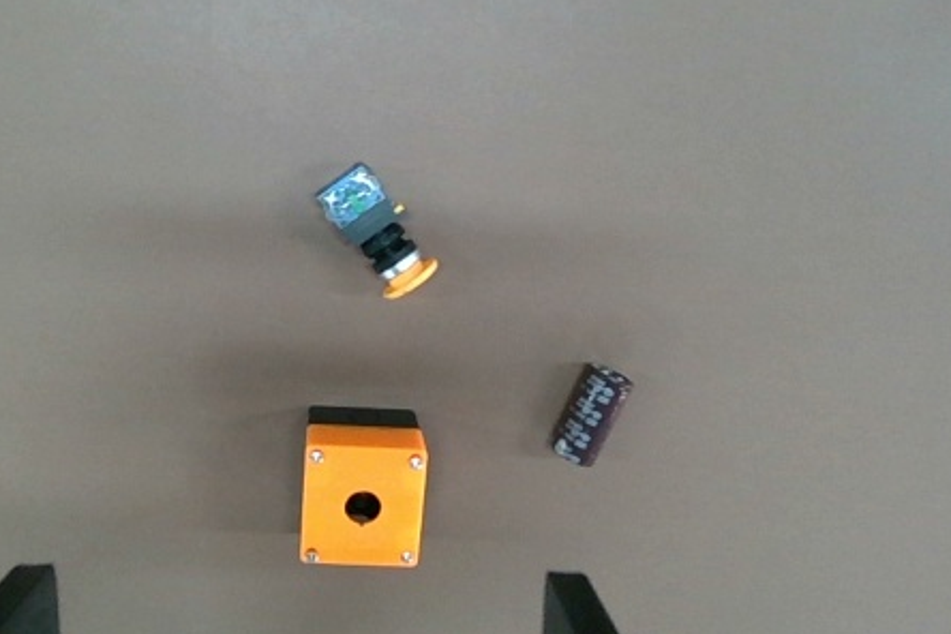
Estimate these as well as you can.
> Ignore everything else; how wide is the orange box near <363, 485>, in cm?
about 7.4 centimeters
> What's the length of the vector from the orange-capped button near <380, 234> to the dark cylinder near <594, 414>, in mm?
about 180 millimeters
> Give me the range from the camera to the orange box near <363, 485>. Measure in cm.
about 49.3 centimeters
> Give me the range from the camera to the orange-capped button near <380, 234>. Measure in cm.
about 49.5 centimeters
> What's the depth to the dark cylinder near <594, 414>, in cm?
about 52.7 centimeters
